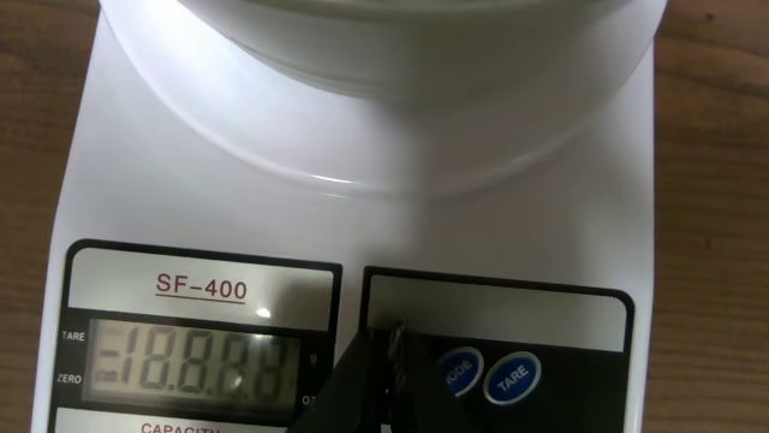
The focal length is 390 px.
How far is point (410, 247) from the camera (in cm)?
9.8
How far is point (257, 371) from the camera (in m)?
0.10
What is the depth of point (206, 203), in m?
0.10
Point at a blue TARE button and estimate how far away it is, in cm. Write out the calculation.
Pixel: (513, 374)
Endpoints: (489, 401), (534, 356)
Size in pixels = √((534 − 489)² + (401 − 356)²) = 64 px
True size ≈ 1.6 cm
Distance = focal length × true size ÷ size in pixels = 390 × 1.6 ÷ 64 = 9.8 cm
